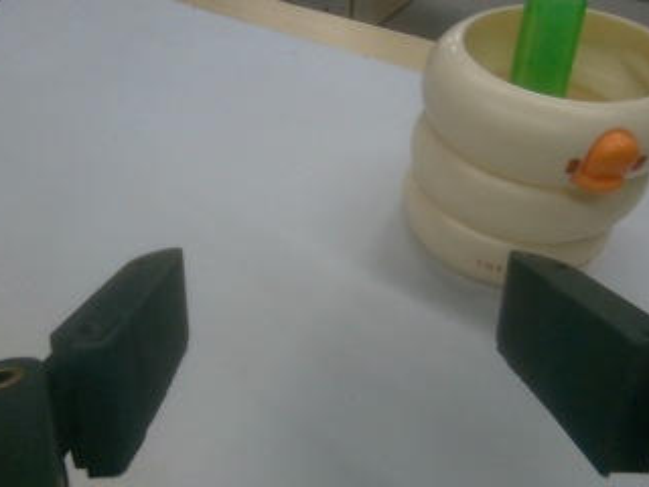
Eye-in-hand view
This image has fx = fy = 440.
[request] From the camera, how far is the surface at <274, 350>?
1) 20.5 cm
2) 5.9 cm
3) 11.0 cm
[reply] 1
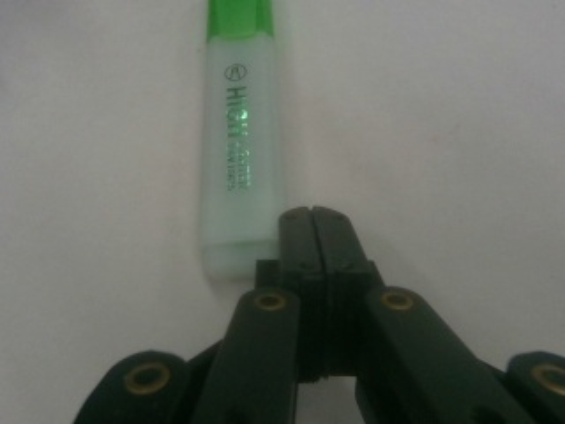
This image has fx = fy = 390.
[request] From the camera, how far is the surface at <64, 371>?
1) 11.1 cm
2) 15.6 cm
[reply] 1
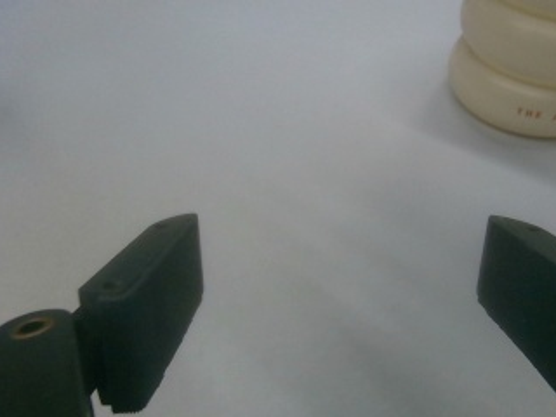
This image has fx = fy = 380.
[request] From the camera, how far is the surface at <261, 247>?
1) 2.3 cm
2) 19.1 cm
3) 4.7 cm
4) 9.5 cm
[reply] 2
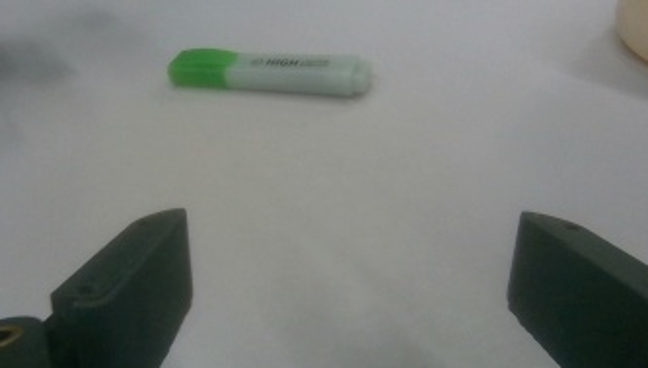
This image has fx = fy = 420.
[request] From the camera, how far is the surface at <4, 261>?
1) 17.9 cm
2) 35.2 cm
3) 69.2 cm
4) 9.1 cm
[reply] 1
